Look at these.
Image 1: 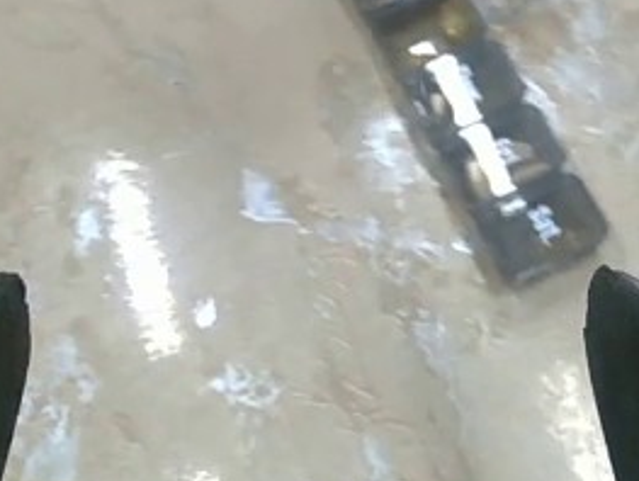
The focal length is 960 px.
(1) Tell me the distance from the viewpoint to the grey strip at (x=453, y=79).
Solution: The camera is 34.2cm from the grey strip at (x=453, y=79).
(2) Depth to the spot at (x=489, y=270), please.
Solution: Approximately 34.1cm.
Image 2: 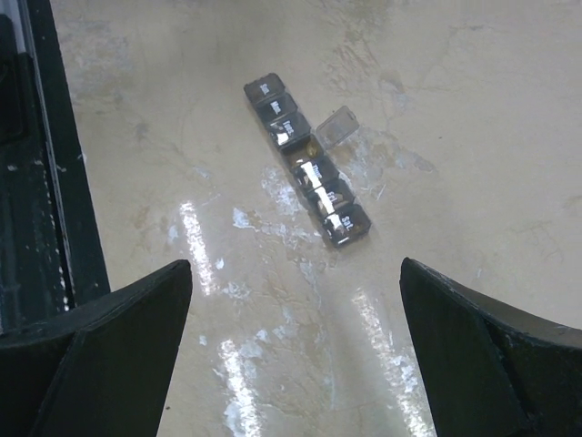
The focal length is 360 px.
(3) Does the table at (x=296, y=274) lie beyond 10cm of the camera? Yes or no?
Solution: Yes.
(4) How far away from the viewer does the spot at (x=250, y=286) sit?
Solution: It's roughly 33.0cm from the lens.
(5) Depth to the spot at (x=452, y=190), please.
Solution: About 34.3cm.
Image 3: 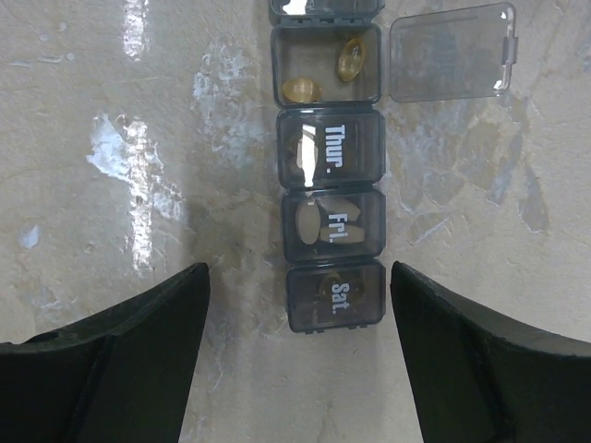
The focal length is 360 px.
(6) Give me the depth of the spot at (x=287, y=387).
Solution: Around 17.3cm.
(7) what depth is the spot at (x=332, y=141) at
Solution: Estimated at 12.9cm.
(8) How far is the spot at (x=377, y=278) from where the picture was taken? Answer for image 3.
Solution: It's about 14.3cm away.
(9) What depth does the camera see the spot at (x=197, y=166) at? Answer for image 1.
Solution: 36.8cm, roughly.
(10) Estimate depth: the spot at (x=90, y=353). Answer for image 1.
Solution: I'd say 35.5cm.
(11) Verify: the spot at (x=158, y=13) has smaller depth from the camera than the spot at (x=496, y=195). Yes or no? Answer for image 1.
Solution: No.
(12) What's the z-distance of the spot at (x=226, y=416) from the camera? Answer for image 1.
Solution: Roughly 34.2cm from the viewpoint.
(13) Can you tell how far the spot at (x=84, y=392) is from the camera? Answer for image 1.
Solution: It's roughly 35.2cm from the lens.
